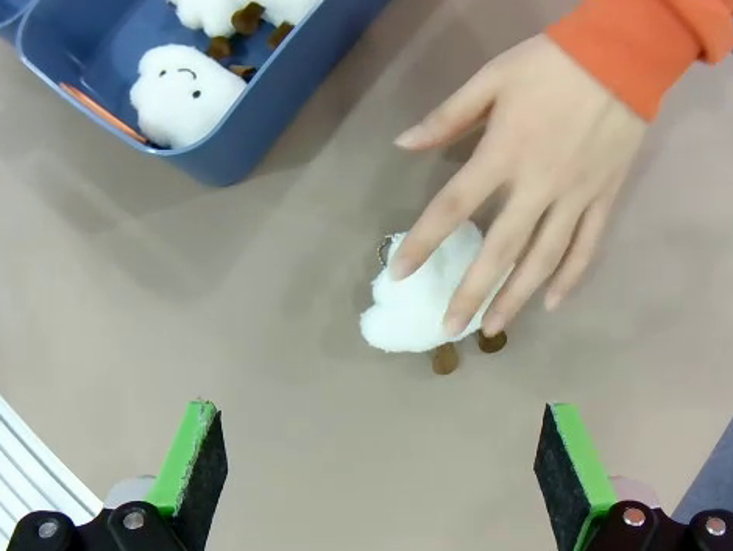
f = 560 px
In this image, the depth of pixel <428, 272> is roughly 35 cm.
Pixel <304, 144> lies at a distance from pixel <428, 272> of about 14 cm.
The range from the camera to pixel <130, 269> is 40 cm.
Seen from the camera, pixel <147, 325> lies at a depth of 39 cm.
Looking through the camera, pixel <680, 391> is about 36 cm away.
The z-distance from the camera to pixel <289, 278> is 39 cm.
